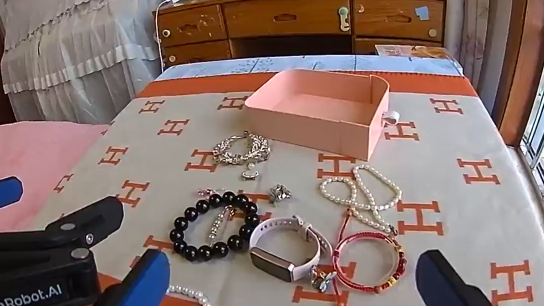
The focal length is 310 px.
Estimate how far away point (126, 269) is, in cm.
28.0
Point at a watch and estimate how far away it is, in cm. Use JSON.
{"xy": [267, 261], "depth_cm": 25.3}
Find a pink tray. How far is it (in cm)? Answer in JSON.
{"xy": [332, 121], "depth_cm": 35.5}
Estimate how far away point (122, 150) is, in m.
0.452
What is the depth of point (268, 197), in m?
0.341
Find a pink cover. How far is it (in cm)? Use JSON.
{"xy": [38, 153], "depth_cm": 74.3}
